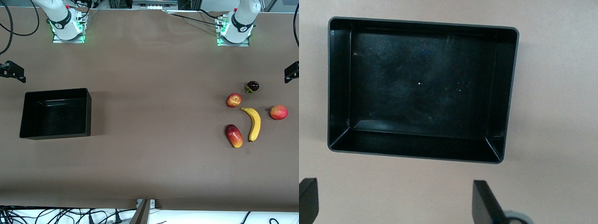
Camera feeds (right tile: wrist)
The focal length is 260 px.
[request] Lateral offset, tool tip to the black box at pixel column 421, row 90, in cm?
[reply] Estimate: 2.9 centimeters right.
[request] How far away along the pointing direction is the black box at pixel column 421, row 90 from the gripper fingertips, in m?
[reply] Estimated 0.405 meters.
